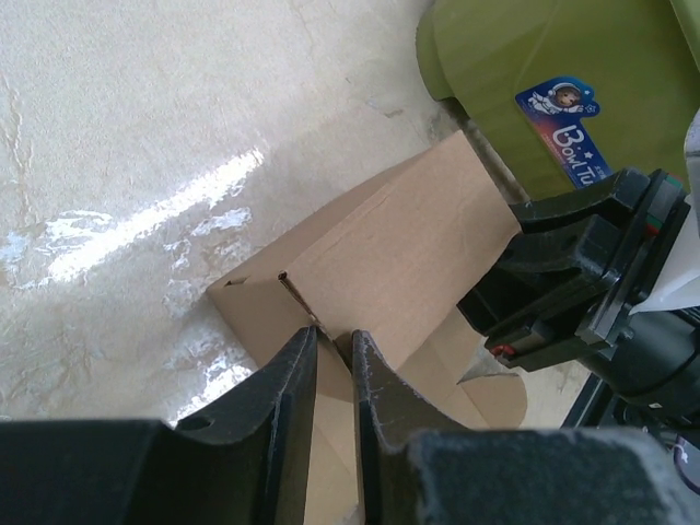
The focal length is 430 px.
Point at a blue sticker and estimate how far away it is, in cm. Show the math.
Position in the image: (558, 103)
Opposite edges: (547, 146), (600, 109)
Size in pixels = sqrt((600 - 547)**2 + (146 - 109)**2) = 65 px
Real size ~ 4.3 cm
Depth = focal length * real size / size in pixels = 430 * 4.3 / 65 = 28.4 cm
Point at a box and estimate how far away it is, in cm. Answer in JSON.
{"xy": [385, 259], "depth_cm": 15.8}
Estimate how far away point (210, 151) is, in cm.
22.6
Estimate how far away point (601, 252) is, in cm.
14.9
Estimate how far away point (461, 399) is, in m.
0.311
